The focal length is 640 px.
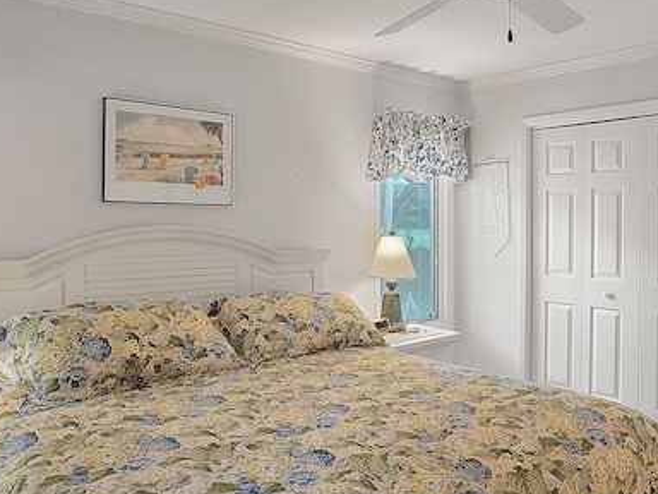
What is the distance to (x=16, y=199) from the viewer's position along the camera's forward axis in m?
2.84

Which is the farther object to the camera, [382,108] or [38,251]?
[382,108]

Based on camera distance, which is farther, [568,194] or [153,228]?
[568,194]

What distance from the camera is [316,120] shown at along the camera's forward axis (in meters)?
3.88

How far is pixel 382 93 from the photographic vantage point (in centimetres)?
424

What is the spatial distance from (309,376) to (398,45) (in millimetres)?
2090

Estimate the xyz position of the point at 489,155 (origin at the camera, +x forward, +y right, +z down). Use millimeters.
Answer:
(4532, 1154, -658)

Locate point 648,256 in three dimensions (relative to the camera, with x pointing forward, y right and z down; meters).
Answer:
(3.74, 1.93, 0.06)

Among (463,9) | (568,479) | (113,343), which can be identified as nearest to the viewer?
(568,479)

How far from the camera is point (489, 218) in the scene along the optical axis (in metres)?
4.54

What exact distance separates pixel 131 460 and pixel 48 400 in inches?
28.4

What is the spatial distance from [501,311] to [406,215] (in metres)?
0.97

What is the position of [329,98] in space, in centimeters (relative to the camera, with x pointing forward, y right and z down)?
(394, 1, -91)

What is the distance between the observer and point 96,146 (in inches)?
120

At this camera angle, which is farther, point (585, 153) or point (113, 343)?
point (585, 153)

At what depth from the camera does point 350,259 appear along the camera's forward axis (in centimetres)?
407

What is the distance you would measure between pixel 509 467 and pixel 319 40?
268 cm

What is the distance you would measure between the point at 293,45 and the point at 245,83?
38 cm

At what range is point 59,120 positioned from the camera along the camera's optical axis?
2.95 m

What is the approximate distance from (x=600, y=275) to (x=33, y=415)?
3.31m

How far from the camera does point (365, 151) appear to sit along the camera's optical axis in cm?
413

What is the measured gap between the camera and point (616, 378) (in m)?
3.91

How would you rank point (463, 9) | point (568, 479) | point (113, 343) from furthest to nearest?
1. point (463, 9)
2. point (113, 343)
3. point (568, 479)
